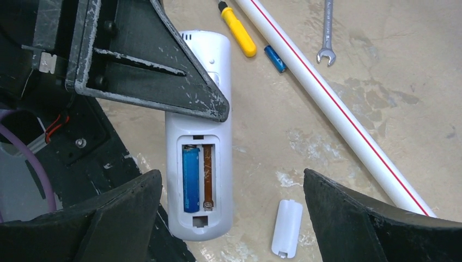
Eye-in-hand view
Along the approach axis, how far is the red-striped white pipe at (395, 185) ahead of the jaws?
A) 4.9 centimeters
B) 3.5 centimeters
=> A
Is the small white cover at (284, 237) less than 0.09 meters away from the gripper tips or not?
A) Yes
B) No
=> B
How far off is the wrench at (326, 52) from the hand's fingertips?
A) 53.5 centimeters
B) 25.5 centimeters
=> B
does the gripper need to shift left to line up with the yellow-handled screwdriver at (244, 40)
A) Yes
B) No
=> B
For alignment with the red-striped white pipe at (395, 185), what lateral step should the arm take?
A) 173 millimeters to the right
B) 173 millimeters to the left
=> A
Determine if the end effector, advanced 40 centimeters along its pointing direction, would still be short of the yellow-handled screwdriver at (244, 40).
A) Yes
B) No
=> B
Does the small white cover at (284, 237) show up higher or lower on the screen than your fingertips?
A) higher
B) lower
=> B
